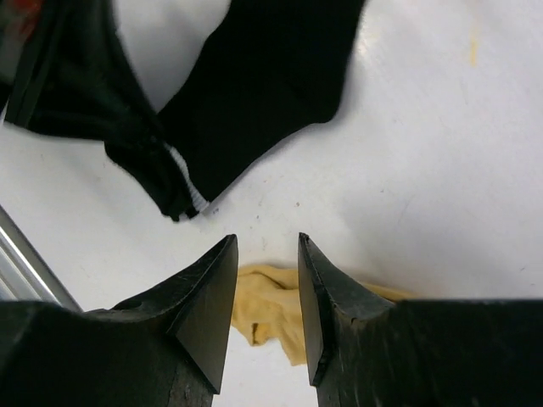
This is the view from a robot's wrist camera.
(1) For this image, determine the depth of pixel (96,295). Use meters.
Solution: 0.303 meters
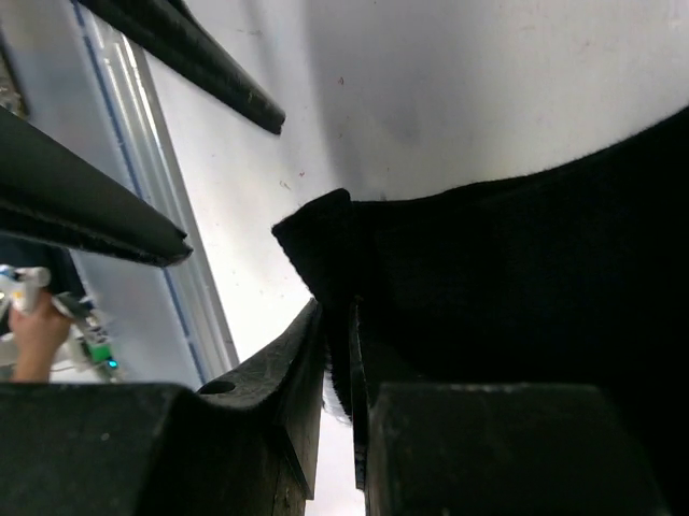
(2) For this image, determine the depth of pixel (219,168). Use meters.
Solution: 0.218 meters
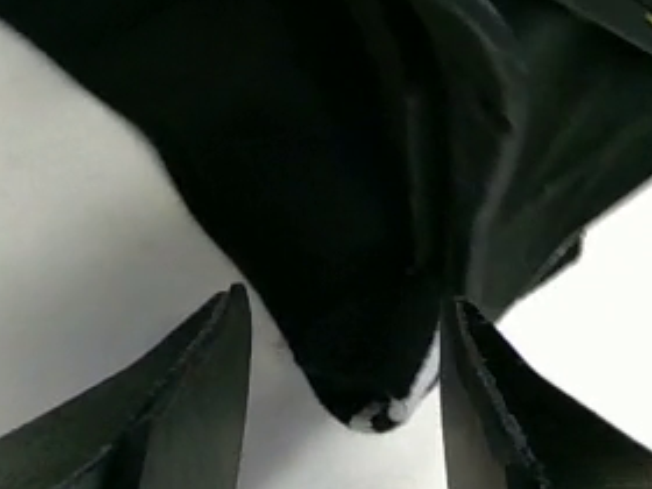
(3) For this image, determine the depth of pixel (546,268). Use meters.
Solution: 0.202 meters
